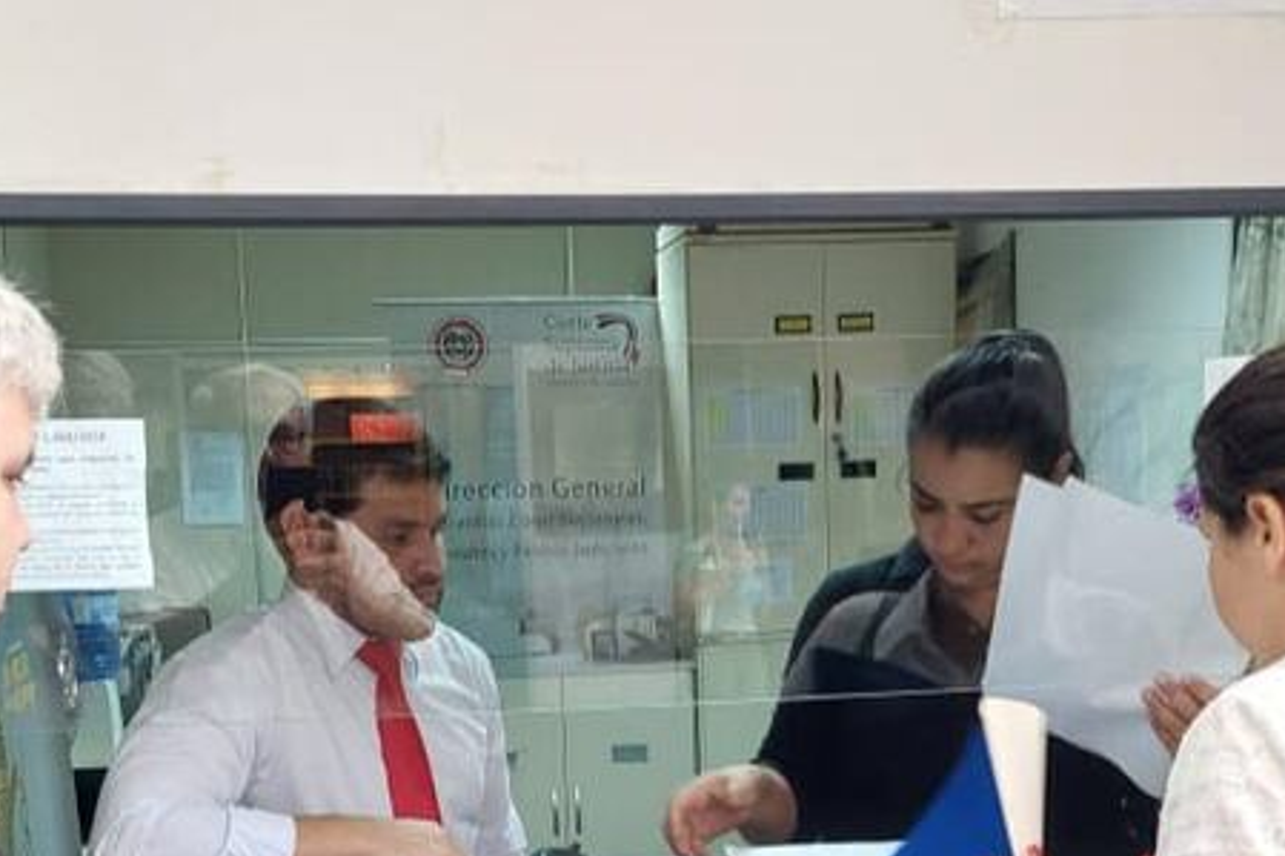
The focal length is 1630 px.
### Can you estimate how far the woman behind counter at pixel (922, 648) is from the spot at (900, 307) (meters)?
0.306m

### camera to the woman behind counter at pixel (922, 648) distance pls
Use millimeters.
1463mm

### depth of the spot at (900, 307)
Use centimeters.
148.3cm

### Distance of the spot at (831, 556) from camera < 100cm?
no

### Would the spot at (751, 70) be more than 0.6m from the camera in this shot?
yes

